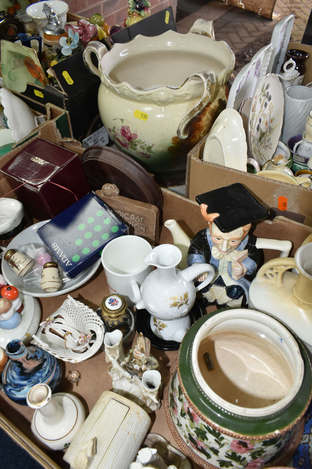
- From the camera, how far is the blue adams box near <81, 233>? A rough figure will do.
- Its depth is about 27 inches.
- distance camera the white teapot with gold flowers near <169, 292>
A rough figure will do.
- It's roughly 21 inches from the lens.
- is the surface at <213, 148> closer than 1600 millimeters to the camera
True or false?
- true
